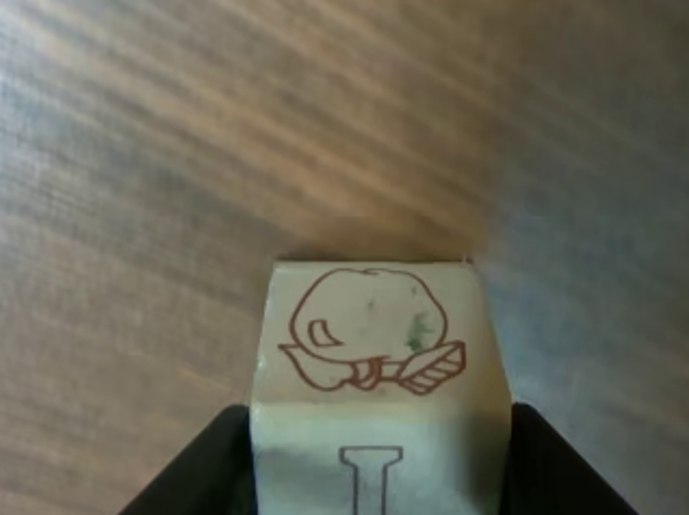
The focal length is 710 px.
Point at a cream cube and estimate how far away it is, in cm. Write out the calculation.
Pixel: (378, 388)
Edges: (252, 412), (508, 412)
Span in pixels = 508 - 252 = 256 px
Physical span ≈ 3.1 cm
Depth = focal length × physical span / span in pixels = 710 × 3.1 / 256 = 8.6 cm
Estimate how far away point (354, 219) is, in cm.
10.2
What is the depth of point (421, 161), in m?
0.098
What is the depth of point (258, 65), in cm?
9.0
